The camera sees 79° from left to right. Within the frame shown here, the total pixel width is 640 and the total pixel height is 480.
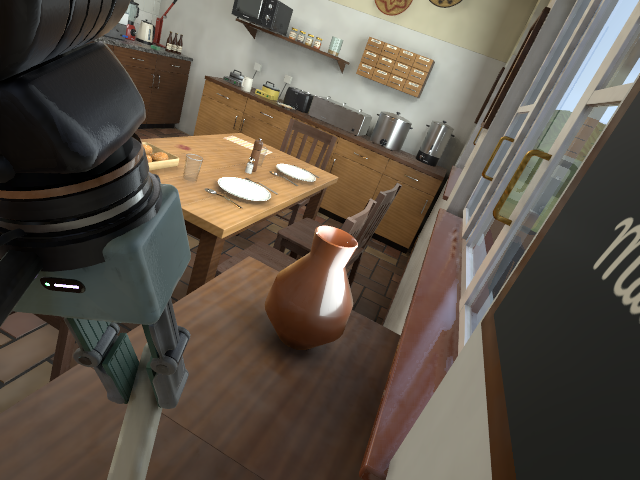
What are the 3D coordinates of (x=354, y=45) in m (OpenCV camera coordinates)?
(0.362, -2.039, 4.073)

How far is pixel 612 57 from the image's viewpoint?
64.8 cm

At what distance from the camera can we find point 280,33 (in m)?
3.966

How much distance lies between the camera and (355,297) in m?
2.830

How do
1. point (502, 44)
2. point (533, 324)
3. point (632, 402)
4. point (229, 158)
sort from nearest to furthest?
1. point (632, 402)
2. point (533, 324)
3. point (229, 158)
4. point (502, 44)

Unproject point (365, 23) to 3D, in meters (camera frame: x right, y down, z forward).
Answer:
(0.466, -2.216, 3.978)

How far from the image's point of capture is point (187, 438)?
0.535 m

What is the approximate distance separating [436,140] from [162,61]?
10.188ft

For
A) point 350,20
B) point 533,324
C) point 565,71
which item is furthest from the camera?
point 350,20

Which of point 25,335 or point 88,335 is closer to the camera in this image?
point 88,335

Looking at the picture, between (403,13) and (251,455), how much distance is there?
425.7 cm

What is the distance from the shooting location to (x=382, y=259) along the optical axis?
11.902 ft

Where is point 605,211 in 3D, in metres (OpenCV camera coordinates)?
(0.139, -0.014, 0.190)

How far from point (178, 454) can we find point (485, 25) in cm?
424.4

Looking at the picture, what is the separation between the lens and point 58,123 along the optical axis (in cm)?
12.1

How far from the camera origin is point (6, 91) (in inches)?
4.42

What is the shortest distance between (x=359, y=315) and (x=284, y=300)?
12.40 inches

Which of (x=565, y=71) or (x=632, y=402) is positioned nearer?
(x=632, y=402)

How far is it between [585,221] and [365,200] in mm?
3689

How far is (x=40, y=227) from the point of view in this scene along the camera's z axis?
5.59 inches

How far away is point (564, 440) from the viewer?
0.448 ft

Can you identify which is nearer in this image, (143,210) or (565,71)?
(143,210)

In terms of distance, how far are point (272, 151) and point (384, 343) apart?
2009 mm
